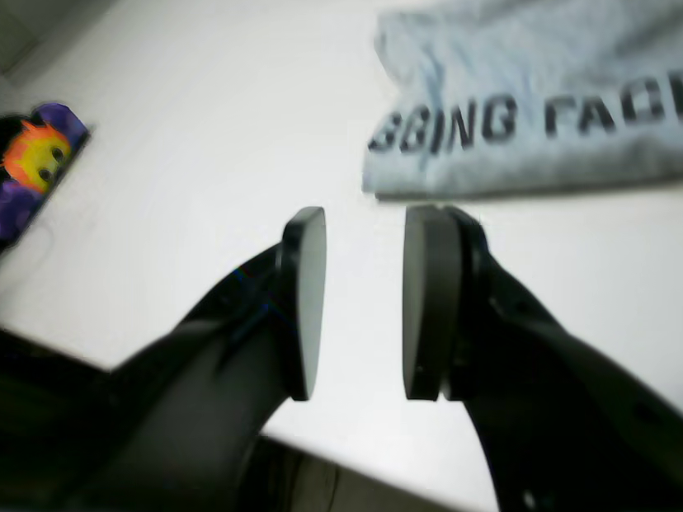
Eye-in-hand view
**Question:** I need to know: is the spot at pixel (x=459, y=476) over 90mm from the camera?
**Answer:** yes

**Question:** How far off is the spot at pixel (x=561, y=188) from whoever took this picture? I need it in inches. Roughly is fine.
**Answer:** 11in

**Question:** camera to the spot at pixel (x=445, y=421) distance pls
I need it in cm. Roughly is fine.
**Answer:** 23cm

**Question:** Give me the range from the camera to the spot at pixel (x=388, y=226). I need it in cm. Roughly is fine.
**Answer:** 32cm

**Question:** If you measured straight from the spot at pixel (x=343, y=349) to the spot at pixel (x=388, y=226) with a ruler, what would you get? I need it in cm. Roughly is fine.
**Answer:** 9cm

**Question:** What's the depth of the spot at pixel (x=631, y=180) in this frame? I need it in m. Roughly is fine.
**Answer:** 0.25m

